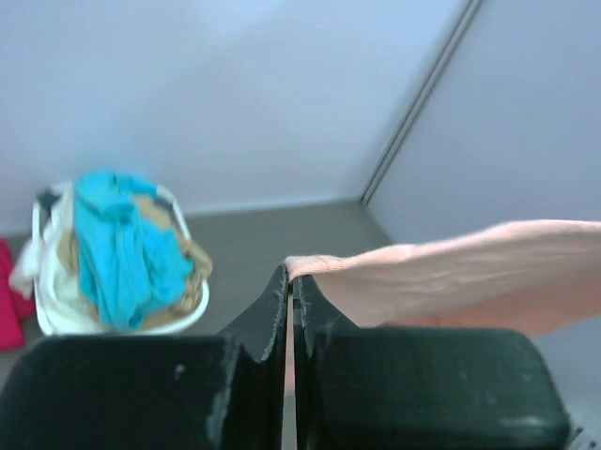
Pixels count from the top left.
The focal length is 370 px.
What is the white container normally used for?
Holding laundry

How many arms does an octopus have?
Eight

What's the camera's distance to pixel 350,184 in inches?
44.0 in

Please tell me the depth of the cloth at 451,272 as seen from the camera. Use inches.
6.5 in

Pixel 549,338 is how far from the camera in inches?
31.3 in

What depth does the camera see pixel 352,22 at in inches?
29.0 in

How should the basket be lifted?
Grip it firmly by the rim and keep it level so nothing falls out.

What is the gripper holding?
A salmon-pink piece of fabric

